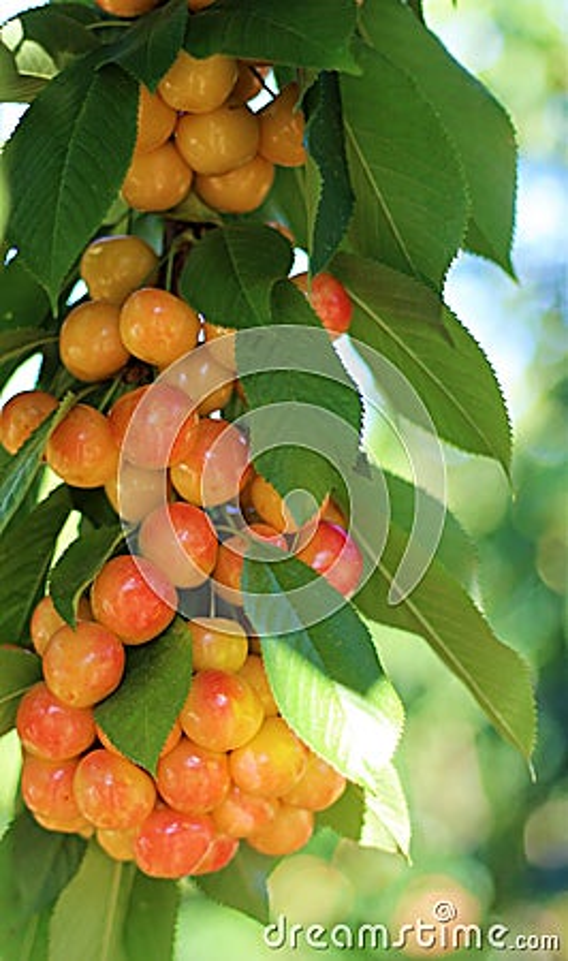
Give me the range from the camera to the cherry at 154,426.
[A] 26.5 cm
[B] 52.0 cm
B
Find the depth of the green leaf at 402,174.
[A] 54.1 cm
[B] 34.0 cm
A
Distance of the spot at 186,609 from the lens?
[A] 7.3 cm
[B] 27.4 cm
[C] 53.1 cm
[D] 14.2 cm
C
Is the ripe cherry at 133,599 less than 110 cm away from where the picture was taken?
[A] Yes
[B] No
A
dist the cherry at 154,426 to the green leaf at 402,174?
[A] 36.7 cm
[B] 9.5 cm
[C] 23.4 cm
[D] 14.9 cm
B
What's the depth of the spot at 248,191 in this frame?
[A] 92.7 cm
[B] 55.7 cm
B
